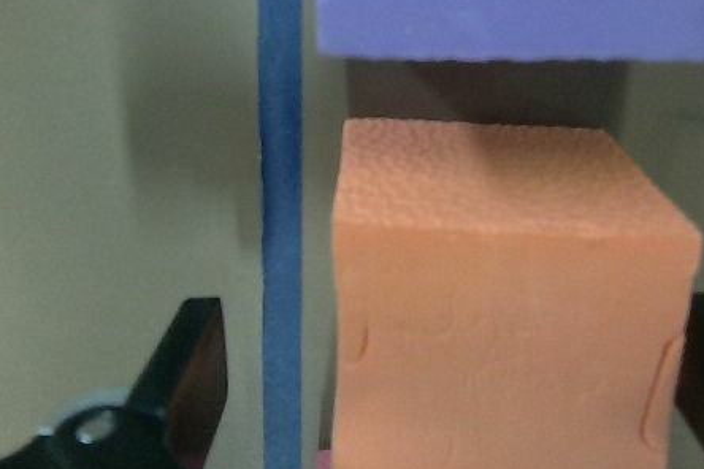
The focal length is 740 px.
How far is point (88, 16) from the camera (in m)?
0.165
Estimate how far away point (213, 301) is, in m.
0.140
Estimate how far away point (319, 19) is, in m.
0.107
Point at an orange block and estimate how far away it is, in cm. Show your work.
Location: (516, 266)
Endpoints: (340, 316), (684, 320)
Size in the image = sqrt((684 - 340)^2 + (320 - 316)^2) = 344 px
Real size ≈ 5.6 cm
Depth = focal length * real size / size in the image = 740 * 5.6 / 344 = 12.0 cm
